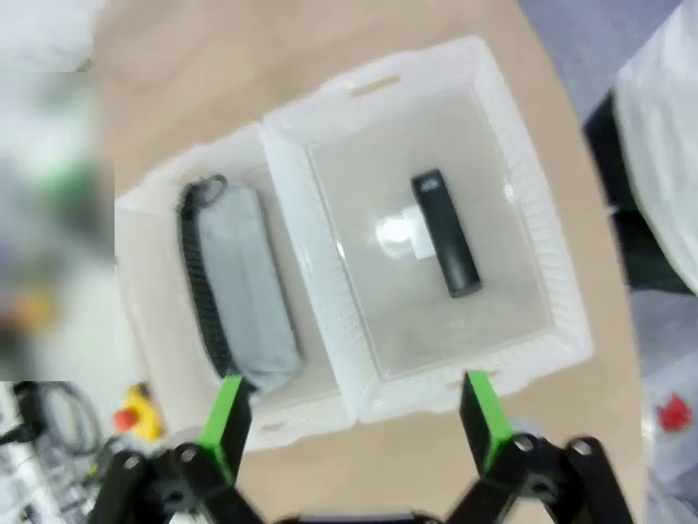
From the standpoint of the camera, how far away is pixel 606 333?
340mm

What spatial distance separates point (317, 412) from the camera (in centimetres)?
37.5

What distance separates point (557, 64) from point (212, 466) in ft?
4.758

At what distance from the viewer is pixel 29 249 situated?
702mm

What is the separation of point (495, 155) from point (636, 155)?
0.228 m

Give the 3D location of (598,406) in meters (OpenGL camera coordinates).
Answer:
(0.260, -0.144, -0.343)

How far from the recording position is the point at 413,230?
38.5cm

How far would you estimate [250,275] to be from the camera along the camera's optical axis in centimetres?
41.0

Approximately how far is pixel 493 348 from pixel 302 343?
0.651ft

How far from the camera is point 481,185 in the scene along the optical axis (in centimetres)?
36.7

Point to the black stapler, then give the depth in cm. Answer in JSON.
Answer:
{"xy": [446, 231], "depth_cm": 33.9}

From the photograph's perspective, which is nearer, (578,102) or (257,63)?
(257,63)

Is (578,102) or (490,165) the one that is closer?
(490,165)

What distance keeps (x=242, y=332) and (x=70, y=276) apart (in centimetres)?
55.5

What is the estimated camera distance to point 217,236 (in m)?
0.374

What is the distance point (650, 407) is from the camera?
1.001 m

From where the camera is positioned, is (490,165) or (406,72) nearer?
(406,72)

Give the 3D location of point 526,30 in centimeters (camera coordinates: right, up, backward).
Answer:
(19.1, 26.1, -34.6)
